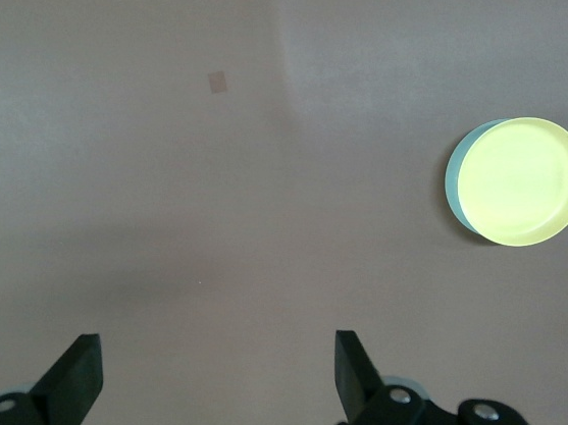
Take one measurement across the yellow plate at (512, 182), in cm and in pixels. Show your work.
Physical span: about 18.4 cm
Edge pixels: (512, 119), (512, 245)
Span in pixels = 245 - 119 = 126 px
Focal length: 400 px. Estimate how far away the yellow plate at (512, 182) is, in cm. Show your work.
Distance = focal length * physical span / span in pixels = 400 * 18.4 / 126 = 58.4 cm
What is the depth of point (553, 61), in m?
0.57
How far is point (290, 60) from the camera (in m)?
0.57
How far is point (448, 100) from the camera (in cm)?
57.8
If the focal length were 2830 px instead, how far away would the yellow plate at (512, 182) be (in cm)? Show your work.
Distance = focal length * physical span / span in pixels = 2830 * 18.4 / 126 = 413.3 cm
